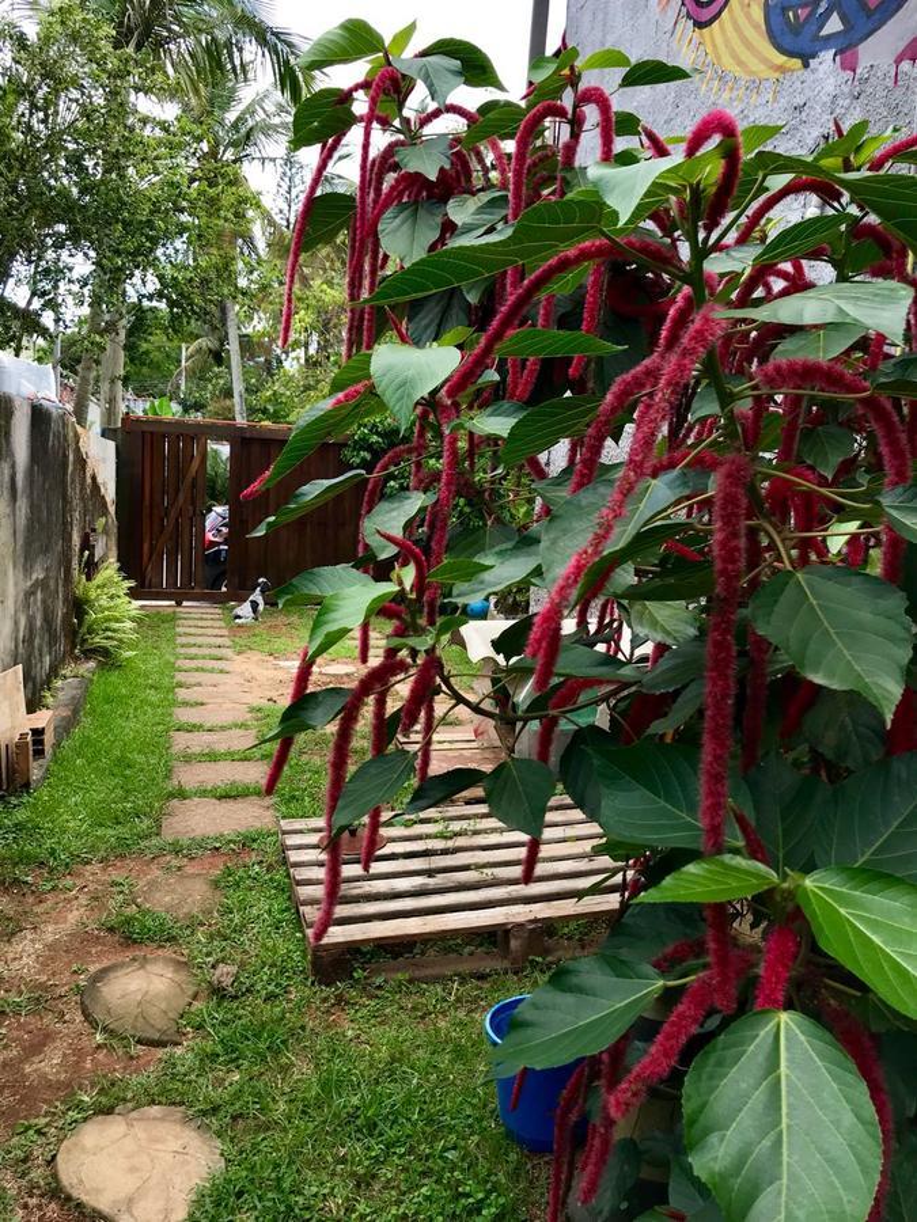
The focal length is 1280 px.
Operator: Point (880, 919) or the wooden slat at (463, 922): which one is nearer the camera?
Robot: point (880, 919)
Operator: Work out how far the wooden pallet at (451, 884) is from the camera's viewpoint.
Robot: around 4.41 m
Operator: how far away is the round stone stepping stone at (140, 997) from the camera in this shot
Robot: around 3.90 m
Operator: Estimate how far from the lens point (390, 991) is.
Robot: around 4.00 m
